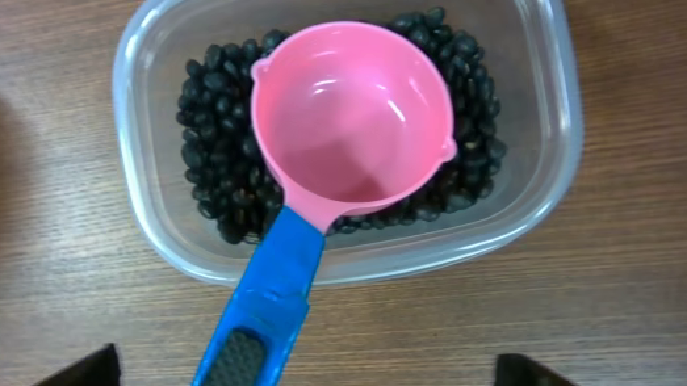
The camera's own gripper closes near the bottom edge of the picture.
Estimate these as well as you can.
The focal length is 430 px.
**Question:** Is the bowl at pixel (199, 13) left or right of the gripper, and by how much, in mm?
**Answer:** left by 44

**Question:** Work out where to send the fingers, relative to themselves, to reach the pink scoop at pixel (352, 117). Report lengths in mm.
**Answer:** right by 16, up by 36 and forward by 104

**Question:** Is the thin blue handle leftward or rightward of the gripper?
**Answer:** left

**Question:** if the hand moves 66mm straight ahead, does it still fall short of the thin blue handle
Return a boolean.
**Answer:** false

